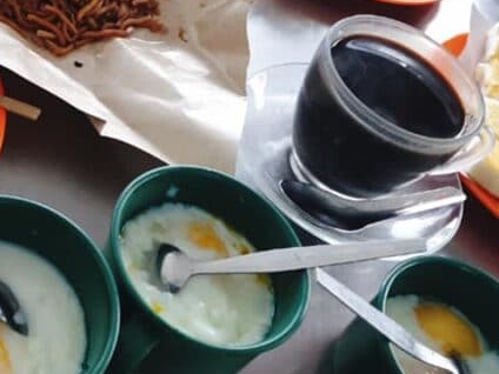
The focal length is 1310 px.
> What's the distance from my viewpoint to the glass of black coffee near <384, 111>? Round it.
About 62 centimetres.
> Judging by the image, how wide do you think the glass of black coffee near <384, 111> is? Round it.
Around 8 centimetres across.
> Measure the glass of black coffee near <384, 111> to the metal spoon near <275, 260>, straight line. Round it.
12 centimetres or so.
